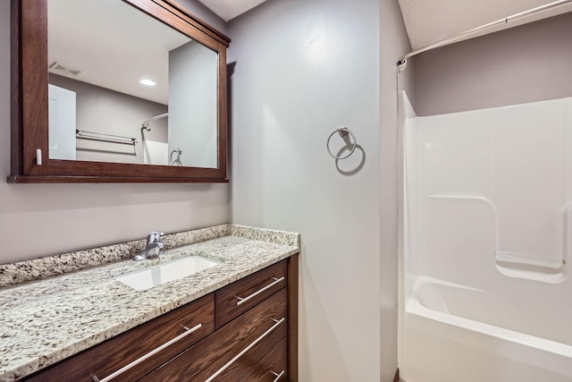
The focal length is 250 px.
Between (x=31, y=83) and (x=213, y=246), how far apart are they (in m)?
1.08

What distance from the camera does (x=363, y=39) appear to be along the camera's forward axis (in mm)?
1279

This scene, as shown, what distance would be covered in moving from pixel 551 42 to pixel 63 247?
328cm

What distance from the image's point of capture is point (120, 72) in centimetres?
126

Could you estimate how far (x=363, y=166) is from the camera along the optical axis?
1292 mm

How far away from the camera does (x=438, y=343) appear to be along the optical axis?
152cm

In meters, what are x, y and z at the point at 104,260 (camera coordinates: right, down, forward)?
(-0.88, 0.34, 1.22)

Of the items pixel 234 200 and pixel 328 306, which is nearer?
pixel 328 306

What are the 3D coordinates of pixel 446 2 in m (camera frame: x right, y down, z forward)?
(1.00, -1.18, 1.57)

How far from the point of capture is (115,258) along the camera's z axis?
1260mm

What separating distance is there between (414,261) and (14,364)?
2.17m

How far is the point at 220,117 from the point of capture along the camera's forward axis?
171 centimetres

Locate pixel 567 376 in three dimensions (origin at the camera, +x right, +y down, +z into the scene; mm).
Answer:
(1364, 897, 1219)

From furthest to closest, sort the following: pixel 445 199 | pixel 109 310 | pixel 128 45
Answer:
pixel 445 199 > pixel 128 45 > pixel 109 310

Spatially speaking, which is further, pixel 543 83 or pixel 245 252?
pixel 543 83

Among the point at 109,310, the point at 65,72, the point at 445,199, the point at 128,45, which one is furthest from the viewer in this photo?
the point at 445,199

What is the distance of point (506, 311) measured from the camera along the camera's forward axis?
188 centimetres

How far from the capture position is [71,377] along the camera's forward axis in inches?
25.1

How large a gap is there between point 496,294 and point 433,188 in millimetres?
919

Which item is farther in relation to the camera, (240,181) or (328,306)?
(240,181)

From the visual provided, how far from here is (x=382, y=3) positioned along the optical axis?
50.3 inches

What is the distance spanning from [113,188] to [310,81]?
120 cm

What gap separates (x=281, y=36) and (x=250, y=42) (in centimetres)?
26
